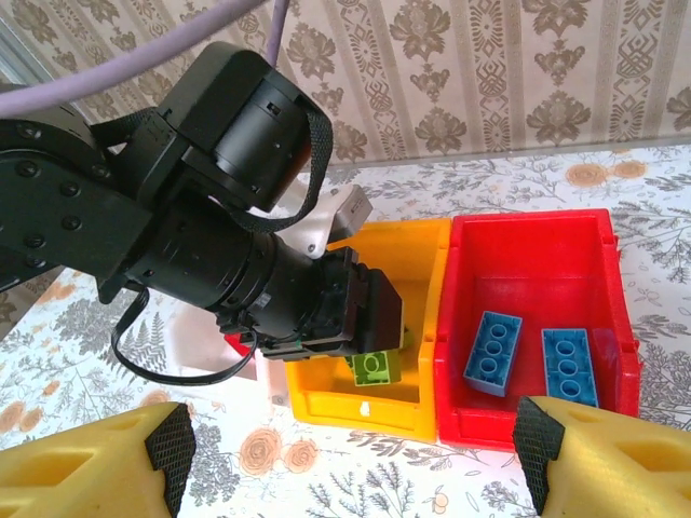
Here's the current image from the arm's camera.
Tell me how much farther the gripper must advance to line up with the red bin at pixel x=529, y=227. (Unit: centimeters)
~25.5 cm

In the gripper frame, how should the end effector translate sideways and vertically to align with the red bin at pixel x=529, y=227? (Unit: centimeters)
right 15.0 cm, then down 5.1 cm

